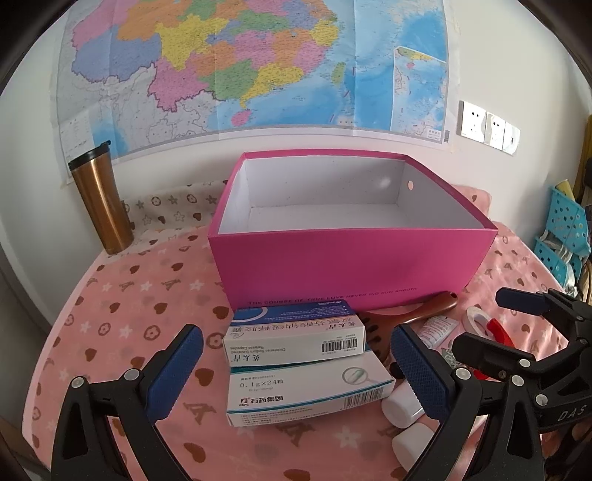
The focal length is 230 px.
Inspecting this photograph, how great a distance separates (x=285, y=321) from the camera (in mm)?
182

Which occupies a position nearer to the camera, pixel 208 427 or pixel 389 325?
pixel 208 427

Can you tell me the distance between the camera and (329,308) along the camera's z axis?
0.20 metres

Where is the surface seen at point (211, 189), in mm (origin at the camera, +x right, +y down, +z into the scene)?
(-157, -130, 383)

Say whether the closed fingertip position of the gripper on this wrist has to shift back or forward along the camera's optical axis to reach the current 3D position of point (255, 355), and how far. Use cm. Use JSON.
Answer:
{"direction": "forward", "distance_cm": 3.1}

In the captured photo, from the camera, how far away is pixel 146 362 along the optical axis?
174 millimetres

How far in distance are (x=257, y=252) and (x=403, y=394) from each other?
15.5 cm

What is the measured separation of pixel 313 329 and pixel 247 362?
0.06 metres

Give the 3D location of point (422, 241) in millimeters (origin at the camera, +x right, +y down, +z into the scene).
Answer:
(108, -17, 175)

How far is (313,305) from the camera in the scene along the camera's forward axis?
210 mm

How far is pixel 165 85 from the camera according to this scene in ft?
0.89

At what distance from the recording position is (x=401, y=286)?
0.21 metres

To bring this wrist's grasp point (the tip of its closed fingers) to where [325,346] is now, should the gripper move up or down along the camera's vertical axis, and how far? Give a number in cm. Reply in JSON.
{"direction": "down", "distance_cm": 3.0}

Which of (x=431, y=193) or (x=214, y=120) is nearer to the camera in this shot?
(x=431, y=193)

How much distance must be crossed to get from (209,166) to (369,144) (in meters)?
0.30

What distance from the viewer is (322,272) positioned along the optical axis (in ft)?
0.62

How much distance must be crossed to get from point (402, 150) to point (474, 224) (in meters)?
0.24

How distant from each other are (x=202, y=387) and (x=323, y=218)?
0.988ft

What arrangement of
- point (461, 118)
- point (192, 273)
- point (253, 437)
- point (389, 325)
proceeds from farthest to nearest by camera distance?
1. point (461, 118)
2. point (192, 273)
3. point (389, 325)
4. point (253, 437)

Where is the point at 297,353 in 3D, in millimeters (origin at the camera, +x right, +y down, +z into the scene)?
(0, 70, 162)

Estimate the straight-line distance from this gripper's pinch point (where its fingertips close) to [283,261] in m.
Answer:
0.06

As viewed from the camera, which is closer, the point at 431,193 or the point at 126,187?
the point at 431,193

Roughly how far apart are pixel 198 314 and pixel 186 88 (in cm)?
37.9

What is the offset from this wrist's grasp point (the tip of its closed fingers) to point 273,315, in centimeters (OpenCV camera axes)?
(-2.0, 1.3, 6.3)

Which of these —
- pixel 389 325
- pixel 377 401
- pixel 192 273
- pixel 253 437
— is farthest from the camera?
pixel 192 273

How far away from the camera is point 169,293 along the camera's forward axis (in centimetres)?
25.1

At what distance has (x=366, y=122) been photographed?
34.9 centimetres
